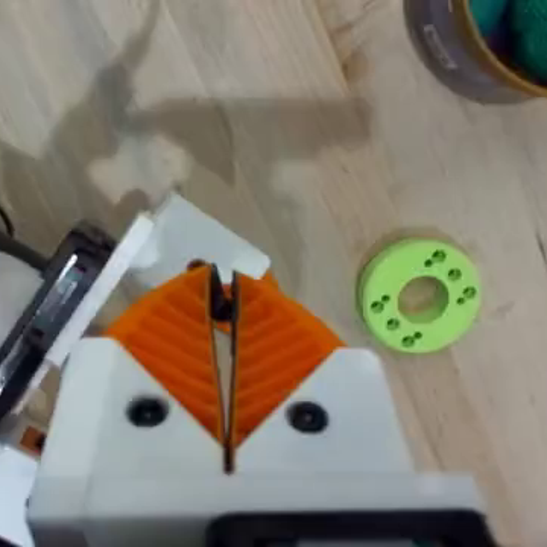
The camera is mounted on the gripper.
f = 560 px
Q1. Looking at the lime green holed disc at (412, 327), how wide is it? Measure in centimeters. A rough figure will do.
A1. 9 cm

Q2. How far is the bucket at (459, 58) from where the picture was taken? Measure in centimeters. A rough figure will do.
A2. 33 cm

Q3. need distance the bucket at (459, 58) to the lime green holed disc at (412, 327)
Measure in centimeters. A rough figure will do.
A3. 19 cm

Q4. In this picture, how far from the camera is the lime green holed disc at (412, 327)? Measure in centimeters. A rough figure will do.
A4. 42 cm

